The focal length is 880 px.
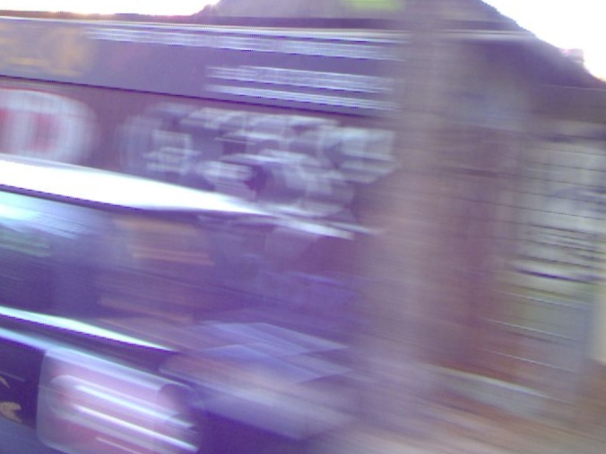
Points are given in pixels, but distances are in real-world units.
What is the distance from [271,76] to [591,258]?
12.9ft

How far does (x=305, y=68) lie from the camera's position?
6.90 metres

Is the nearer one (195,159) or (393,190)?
(393,190)

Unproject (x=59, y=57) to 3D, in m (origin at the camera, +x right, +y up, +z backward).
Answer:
(-2.29, 1.53, -8.05)

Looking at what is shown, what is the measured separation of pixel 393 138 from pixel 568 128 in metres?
4.24

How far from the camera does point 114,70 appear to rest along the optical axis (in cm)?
773

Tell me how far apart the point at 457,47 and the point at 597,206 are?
406cm

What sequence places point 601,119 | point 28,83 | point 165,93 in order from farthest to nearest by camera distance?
point 601,119 > point 28,83 > point 165,93

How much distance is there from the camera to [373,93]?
263 inches

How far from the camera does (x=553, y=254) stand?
362 inches

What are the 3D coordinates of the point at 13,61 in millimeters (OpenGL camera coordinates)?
(-2804, 1546, -8276)

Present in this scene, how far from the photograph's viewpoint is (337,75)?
678 centimetres

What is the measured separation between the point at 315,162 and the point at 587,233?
11.4 feet

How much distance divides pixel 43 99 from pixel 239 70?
2168 millimetres

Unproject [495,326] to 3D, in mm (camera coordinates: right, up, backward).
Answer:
(1293, -641, -6265)

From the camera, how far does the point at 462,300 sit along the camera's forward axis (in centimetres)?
635

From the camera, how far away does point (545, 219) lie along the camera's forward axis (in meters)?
9.23

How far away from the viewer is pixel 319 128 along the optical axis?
691 cm

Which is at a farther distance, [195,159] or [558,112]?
[558,112]

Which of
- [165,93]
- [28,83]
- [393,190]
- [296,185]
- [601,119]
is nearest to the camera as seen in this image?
[393,190]

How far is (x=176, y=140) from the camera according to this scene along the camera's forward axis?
750 centimetres

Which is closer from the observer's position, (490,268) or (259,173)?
(490,268)

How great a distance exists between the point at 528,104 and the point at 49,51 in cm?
463
